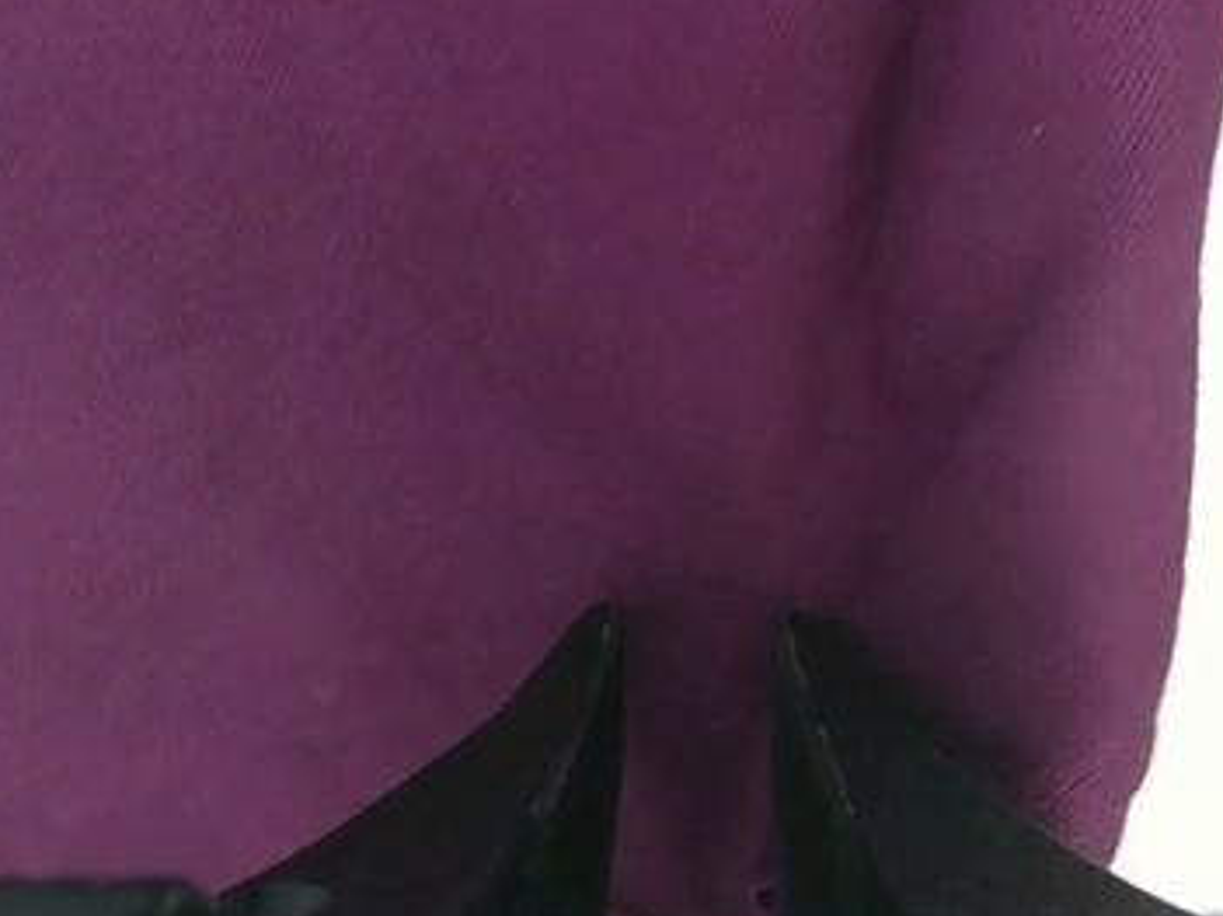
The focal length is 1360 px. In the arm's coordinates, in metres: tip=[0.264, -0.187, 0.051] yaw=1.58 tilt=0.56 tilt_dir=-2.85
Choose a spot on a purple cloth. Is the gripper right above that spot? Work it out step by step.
Purple cloth: pixel (283, 158)
Going straight down, the gripper lands at: (696, 652)
Offset right in the image ≈ -0.036 m
Offset up in the image ≈ 0.053 m
Image right, in the arm's axes = (cos(yaw), sin(yaw)) = (cos(1.58), sin(1.58)) = (-0.009, 1.000)
Image up, in the arm's axes = (-sin(yaw), cos(yaw)) = (-1.000, -0.009)
Move = offset right * image right + offset up * image up = -0.036 * (-0.009, 1.000) + 0.053 * (-1.000, -0.009) = (-0.053, -0.036) m
New position = tip + move = (0.264, -0.187) + (-0.053, -0.036) = (0.211, -0.223) m
Length of the move = sqrt((-0.053)^2 + (-0.036)^2) = 0.064 m
Lined up (within 0.02 m)? 0.064 >= 0.02, so no
